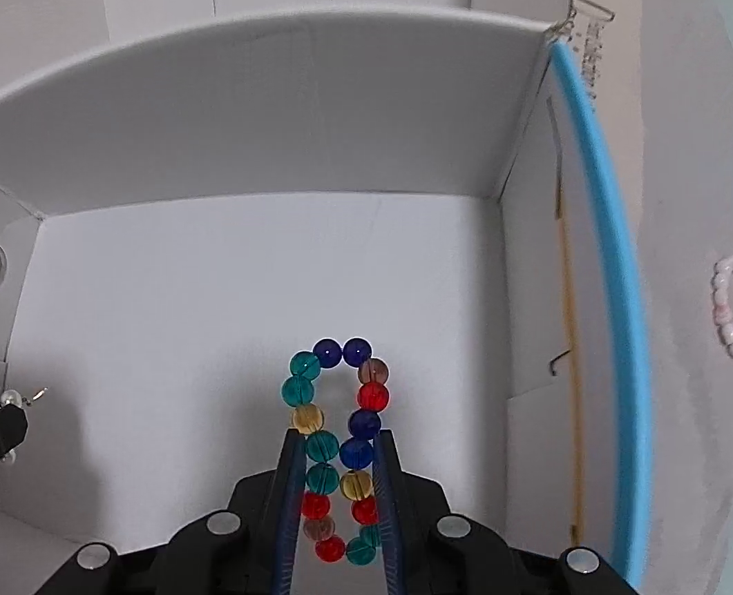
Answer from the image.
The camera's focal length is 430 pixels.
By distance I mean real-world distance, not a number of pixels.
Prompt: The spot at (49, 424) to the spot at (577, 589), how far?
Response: They're about 0.283 m apart.

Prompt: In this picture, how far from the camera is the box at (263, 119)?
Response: Somewhere near 0.187 m.

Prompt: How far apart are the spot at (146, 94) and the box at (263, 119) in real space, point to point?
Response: About 0.058 m.

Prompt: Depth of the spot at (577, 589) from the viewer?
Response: It's about 0.053 m away.

